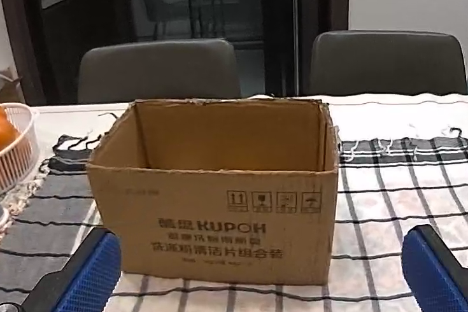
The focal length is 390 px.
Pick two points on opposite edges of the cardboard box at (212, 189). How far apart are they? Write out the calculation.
Physical size ≈ 20.6 cm
Opposite edges: (212, 100), (212, 280)
Size in pixels = 280 - 100 = 180 px
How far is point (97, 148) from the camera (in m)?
0.37
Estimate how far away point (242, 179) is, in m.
0.33
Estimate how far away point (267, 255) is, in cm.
37.3
